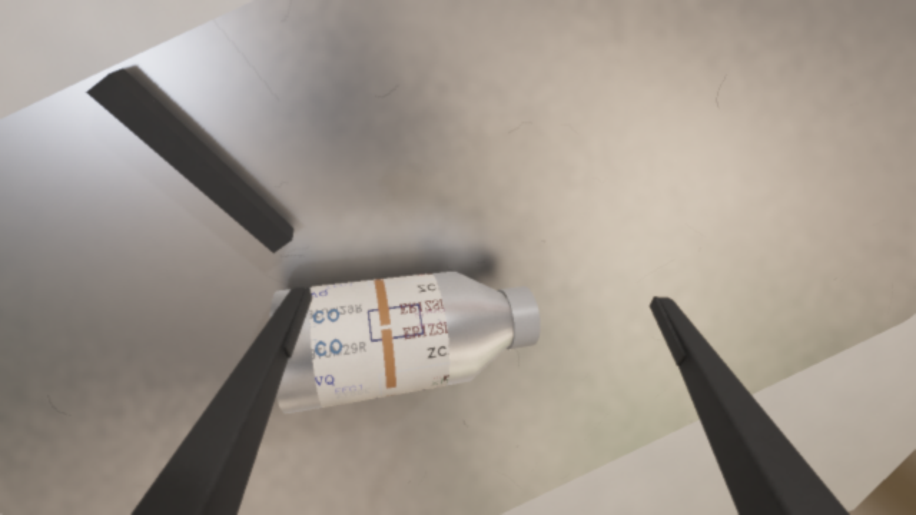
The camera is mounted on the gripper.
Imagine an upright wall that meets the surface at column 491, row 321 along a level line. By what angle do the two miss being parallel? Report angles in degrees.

40

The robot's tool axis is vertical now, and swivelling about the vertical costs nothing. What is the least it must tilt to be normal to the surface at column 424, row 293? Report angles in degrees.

79

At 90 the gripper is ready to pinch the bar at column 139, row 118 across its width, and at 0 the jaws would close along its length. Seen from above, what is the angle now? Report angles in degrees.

57

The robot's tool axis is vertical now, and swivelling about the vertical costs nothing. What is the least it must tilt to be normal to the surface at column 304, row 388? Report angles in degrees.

6

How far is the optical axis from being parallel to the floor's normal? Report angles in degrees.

36

